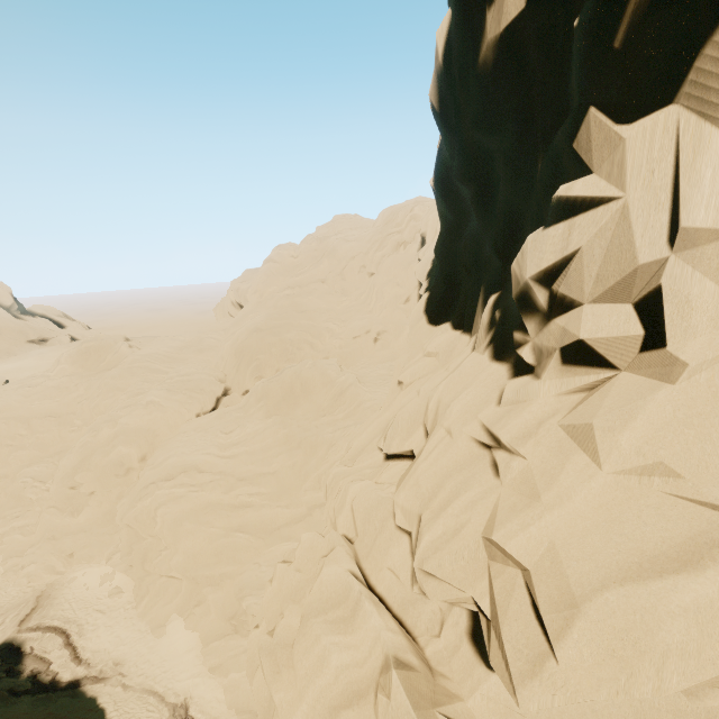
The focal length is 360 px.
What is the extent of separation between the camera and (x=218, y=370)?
119ft

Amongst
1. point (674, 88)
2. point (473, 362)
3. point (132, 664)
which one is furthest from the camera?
point (132, 664)

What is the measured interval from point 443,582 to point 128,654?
92.0 feet

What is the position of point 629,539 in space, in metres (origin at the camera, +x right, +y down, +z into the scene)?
(2.82, 1.88, 3.76)

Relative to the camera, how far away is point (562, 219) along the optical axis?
15.7ft

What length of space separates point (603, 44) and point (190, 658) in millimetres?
30272

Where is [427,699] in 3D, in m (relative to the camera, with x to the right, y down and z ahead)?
(0.95, 4.73, 5.00)

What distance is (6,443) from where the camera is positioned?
34.1 meters

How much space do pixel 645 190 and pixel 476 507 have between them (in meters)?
4.50

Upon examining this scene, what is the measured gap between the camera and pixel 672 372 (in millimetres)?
4207

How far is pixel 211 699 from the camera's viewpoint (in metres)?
19.6

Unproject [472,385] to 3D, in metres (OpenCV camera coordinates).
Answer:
(2.31, 0.54, 7.37)

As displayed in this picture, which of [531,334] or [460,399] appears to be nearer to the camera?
[531,334]

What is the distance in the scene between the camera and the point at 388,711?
16.6ft

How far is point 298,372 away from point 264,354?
7548mm

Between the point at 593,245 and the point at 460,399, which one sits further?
the point at 460,399

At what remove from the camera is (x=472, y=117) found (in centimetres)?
679

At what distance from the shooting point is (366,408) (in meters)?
25.0

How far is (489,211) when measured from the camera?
8.31 metres

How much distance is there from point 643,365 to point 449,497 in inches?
131

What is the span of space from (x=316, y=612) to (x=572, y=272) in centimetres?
720

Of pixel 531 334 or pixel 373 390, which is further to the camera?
pixel 373 390

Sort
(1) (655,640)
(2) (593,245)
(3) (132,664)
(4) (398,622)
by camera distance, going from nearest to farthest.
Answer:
1. (1) (655,640)
2. (2) (593,245)
3. (4) (398,622)
4. (3) (132,664)
